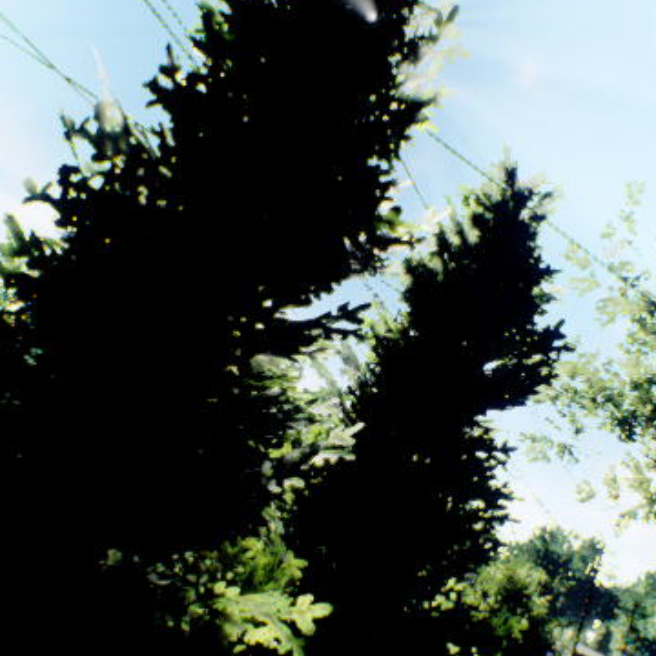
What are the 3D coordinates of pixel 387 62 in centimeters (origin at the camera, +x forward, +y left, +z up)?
(694, -70, 299)

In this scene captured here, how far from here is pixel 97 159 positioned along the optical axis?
229 inches

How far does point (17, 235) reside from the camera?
5.32 meters

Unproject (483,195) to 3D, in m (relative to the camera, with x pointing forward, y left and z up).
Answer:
(11.71, -3.12, 2.59)

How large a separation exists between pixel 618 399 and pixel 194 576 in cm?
2471

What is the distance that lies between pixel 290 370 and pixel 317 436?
4080 millimetres

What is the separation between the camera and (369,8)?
21.5 feet

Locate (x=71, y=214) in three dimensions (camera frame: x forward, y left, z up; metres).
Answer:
(5.49, 2.28, 1.00)

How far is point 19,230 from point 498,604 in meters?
21.0

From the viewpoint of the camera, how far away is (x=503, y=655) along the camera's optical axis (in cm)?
1978

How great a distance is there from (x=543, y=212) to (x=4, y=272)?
10036 millimetres

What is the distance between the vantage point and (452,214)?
39.6 feet

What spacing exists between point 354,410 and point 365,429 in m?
0.47

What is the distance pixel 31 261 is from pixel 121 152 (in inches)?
58.2

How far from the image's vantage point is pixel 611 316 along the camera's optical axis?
79.8ft

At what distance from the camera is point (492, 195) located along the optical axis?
11845mm

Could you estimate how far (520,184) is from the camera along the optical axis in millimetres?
12574

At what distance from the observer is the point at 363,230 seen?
19.0ft
